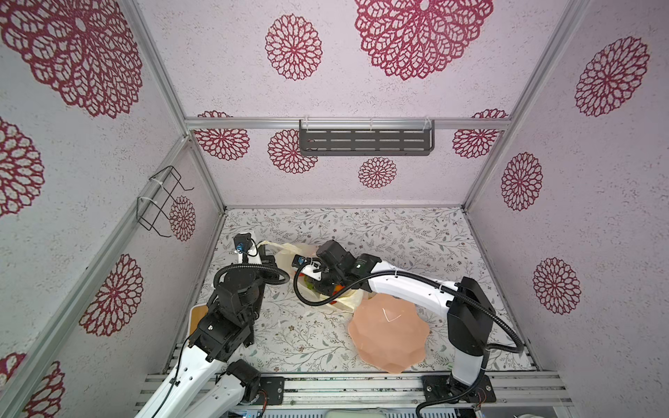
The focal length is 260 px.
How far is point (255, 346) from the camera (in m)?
0.84
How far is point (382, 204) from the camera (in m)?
1.28
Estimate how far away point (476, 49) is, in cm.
78.3
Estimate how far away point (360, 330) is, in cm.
84.9
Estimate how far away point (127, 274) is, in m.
0.71
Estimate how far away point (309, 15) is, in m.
0.72
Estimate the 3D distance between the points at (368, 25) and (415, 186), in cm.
66.1
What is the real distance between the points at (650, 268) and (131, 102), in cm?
132.3
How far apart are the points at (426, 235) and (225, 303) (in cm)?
89.1
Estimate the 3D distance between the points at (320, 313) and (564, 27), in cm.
111.6
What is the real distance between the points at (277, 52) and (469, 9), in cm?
55.2
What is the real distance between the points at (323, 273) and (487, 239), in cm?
82.4
